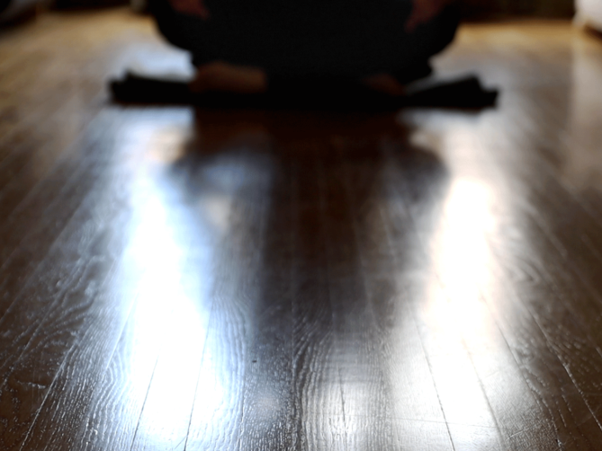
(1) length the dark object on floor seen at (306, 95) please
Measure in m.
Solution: 0.89m.
